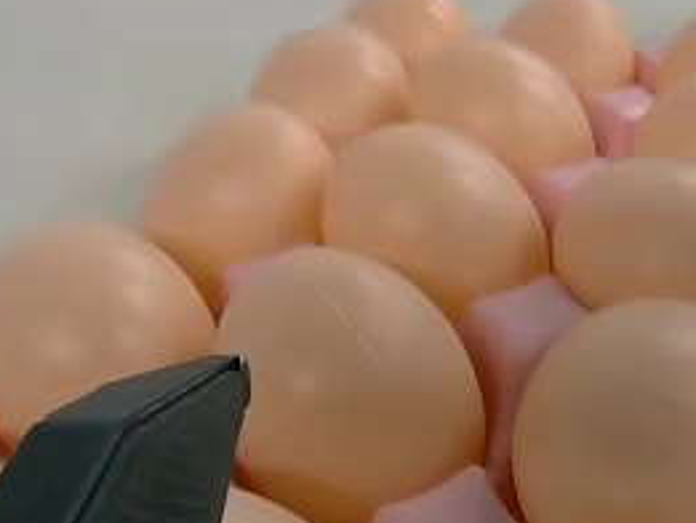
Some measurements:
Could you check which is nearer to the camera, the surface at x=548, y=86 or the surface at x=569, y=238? the surface at x=569, y=238
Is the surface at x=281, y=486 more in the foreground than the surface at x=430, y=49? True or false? true
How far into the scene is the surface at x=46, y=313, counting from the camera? about 17.5 centimetres
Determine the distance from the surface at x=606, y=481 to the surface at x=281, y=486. about 4.9 centimetres
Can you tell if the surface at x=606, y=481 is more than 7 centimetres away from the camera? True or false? true
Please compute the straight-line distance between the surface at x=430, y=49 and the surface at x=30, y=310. about 12.9 centimetres
